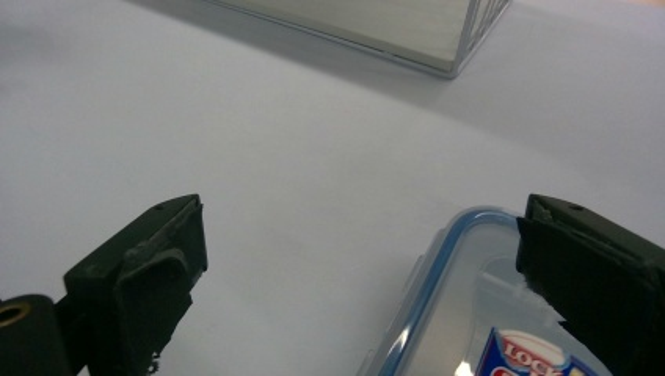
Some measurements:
The estimated distance from the blue-sealed lid at (461, 314) to the spot at pixel (143, 265) is 15.2 cm.
The image puts the blue-sealed lid at (461, 314) at a depth of 16.7 cm.
As far as I can tell, the spot at pixel (104, 278) is 5.6 cm from the camera.
